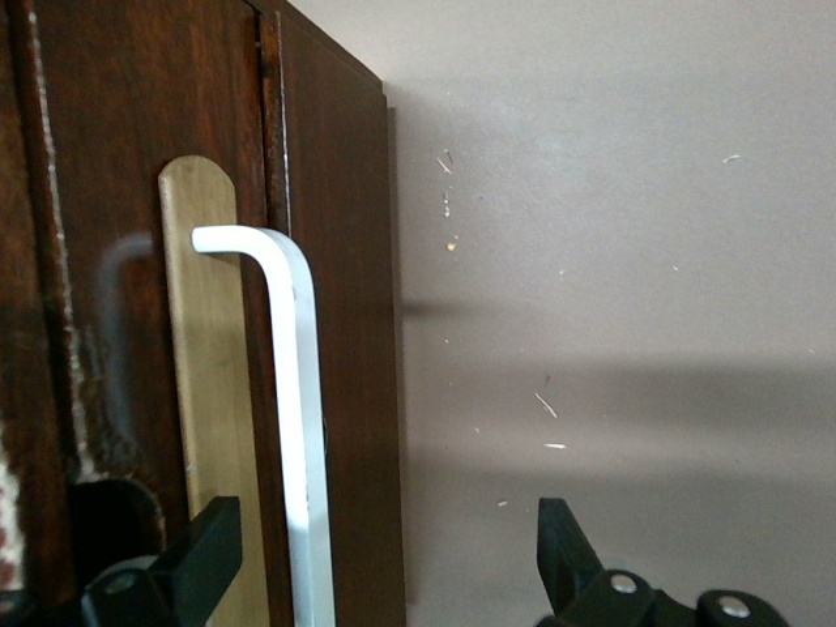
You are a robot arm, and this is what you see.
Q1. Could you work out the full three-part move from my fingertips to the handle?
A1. 1.2 in to the left, 3.3 in up, 0.7 in back

